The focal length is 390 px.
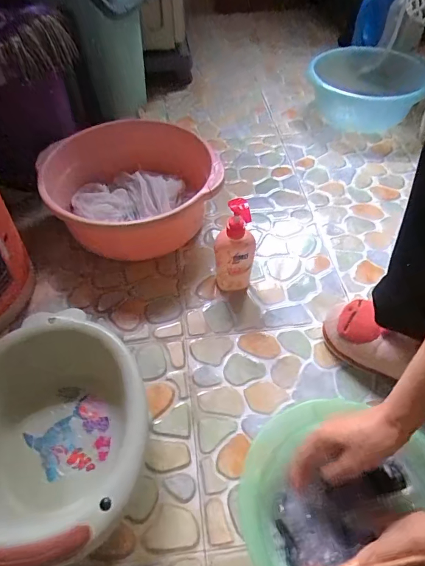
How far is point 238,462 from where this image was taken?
20.86 inches

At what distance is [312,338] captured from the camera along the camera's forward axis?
0.658 m

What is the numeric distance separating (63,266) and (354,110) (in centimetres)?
83.3

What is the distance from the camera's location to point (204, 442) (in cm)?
55.0

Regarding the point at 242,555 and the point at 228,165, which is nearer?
the point at 242,555

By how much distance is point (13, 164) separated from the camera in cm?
86.5

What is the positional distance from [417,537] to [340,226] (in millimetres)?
582

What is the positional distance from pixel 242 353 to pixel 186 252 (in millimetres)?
237

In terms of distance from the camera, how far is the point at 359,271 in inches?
29.39

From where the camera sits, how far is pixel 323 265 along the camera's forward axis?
760 mm

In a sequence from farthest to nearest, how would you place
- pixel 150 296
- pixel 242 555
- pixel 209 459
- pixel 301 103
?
pixel 301 103
pixel 150 296
pixel 209 459
pixel 242 555

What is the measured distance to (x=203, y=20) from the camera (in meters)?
1.419

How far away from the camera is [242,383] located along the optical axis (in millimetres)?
603

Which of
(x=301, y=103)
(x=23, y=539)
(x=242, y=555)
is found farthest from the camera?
(x=301, y=103)

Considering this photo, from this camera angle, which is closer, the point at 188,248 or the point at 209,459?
the point at 209,459

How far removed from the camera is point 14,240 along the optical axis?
0.640m

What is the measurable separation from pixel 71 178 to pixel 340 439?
0.725 meters

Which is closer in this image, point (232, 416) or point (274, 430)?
point (274, 430)

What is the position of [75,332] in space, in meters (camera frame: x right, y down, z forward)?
(-0.199, 0.072, 0.572)

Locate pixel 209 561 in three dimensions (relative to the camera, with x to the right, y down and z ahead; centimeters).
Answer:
(-0.4, 32.9, 46.6)

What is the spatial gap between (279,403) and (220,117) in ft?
2.695

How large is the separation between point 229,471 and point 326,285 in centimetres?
37.4

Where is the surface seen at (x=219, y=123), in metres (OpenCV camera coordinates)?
(0.019, -0.443, 1.097)
